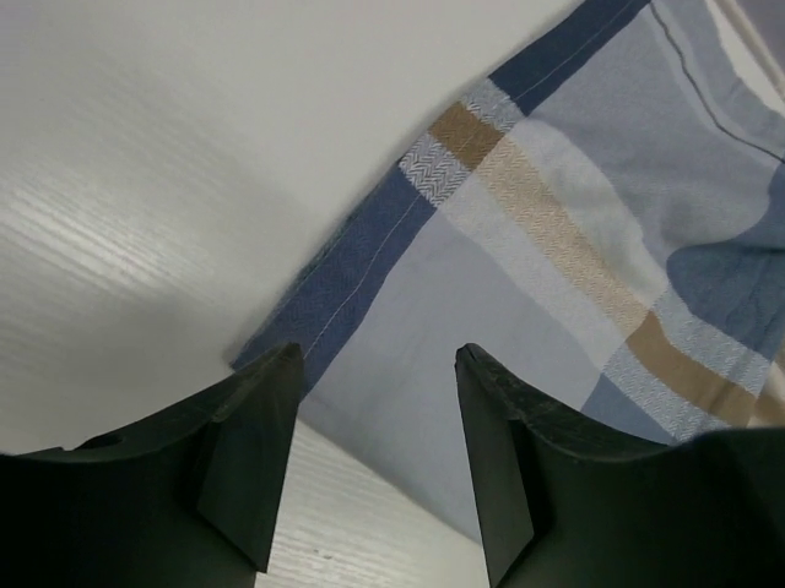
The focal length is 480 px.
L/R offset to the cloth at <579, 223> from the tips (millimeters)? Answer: From here, 115 mm right.
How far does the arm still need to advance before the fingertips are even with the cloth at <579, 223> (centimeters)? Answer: I'd say 13.3 cm.
